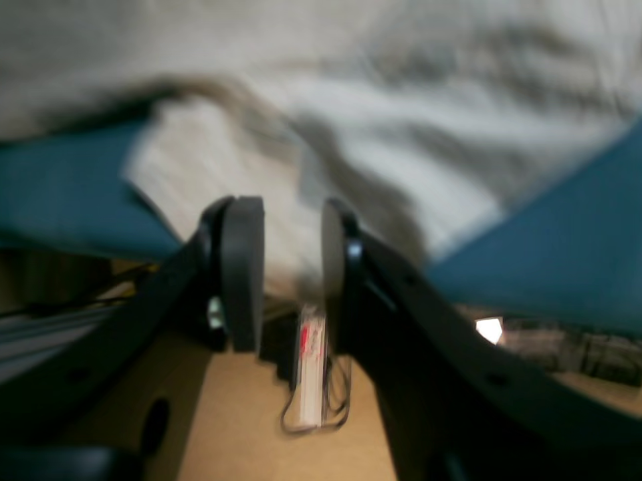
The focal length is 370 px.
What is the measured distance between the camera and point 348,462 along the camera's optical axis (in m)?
0.93

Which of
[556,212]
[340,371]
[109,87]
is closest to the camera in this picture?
[556,212]

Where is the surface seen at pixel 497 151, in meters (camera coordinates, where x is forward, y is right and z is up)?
(0.195, 0.089, 0.045)

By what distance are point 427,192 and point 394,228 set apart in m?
0.03

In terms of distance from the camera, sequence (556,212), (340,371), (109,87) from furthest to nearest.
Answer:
(340,371)
(109,87)
(556,212)

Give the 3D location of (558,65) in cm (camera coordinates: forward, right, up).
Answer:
(18.6, 11.4, 8.5)

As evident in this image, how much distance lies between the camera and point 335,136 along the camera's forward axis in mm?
213

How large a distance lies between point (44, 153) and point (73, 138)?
0.04m

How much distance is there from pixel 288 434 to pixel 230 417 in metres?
0.19

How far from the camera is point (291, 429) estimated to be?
3.236 ft

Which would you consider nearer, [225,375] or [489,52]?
[489,52]

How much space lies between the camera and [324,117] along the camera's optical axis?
0.706 feet

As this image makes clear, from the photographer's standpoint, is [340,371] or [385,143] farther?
[340,371]

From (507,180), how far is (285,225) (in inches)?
4.78

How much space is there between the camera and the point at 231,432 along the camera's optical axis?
3.458 ft

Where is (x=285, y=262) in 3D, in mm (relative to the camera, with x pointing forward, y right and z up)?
(215, -22, -13)

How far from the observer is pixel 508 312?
0.19 m

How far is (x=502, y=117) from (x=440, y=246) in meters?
0.07

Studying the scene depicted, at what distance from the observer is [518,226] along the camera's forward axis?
7.59 inches

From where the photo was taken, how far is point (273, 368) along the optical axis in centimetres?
100.7

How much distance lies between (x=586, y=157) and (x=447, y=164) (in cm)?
6.1

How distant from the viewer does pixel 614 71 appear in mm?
181

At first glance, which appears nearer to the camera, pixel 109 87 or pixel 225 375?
pixel 109 87
